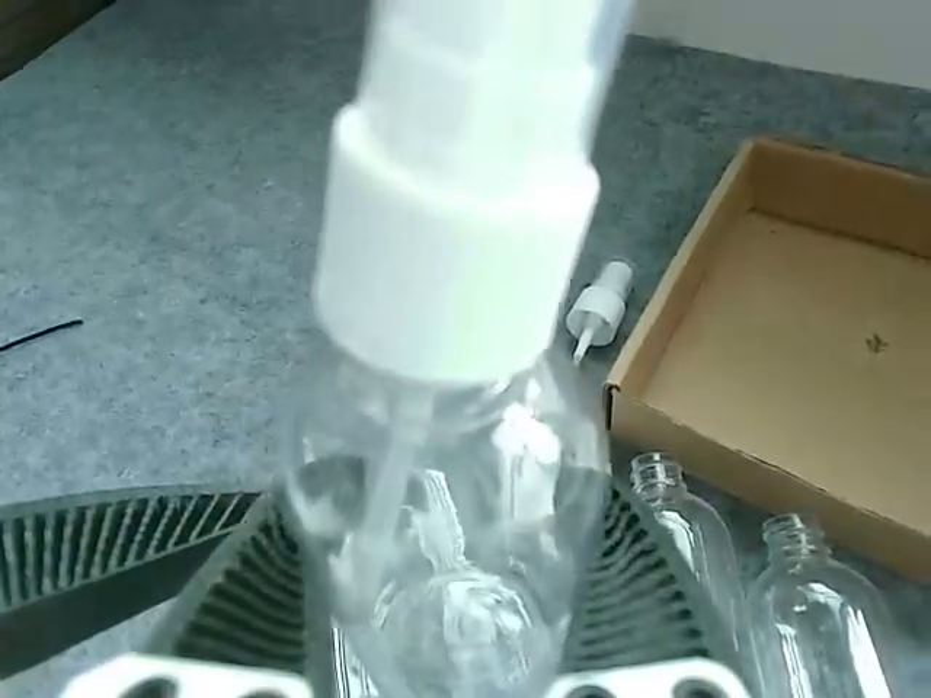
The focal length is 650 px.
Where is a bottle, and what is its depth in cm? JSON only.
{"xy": [822, 624], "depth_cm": 22.6}
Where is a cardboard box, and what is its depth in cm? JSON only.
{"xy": [774, 364], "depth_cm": 28.1}
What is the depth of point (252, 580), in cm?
8.6
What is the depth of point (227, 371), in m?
0.33
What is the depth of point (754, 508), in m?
0.25
